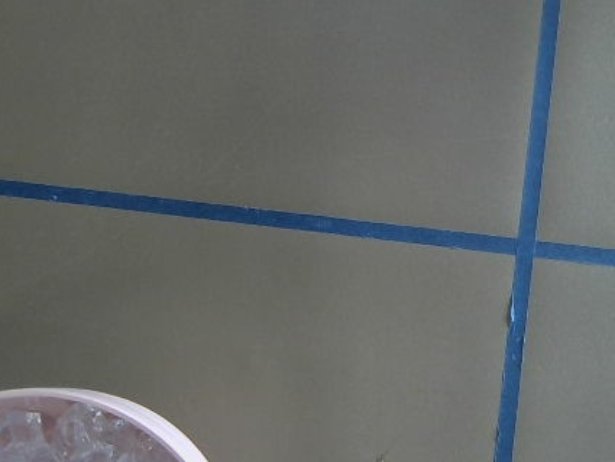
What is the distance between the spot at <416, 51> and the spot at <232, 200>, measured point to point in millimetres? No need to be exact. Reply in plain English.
I'd say 145 millimeters.

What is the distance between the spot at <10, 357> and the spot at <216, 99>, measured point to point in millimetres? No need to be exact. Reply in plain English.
I'd say 205 millimeters.

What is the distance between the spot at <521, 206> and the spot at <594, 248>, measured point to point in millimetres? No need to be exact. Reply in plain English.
I'd say 49 millimeters.

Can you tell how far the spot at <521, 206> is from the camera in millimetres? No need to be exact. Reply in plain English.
398 millimeters from the camera.

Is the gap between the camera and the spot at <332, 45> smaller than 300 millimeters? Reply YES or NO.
NO

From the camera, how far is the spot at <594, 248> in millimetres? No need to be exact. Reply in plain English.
The camera is 394 millimeters from the spot at <594, 248>.

